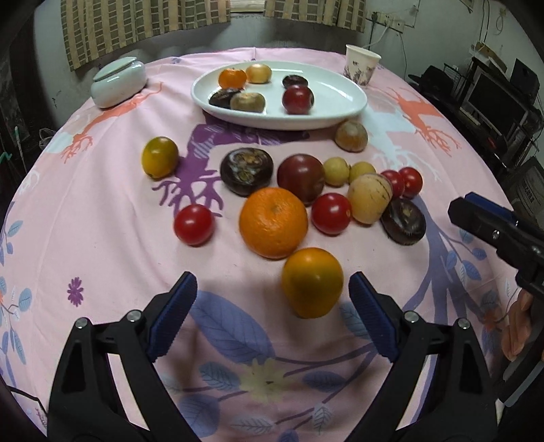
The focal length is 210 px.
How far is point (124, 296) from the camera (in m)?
0.119
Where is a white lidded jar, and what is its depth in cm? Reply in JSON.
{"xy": [119, 82], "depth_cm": 26.5}
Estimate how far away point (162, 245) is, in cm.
14.7
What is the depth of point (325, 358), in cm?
10.6
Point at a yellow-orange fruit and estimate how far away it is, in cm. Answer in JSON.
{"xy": [312, 282], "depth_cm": 10.8}
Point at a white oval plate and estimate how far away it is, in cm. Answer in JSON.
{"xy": [339, 102], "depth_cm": 27.6}
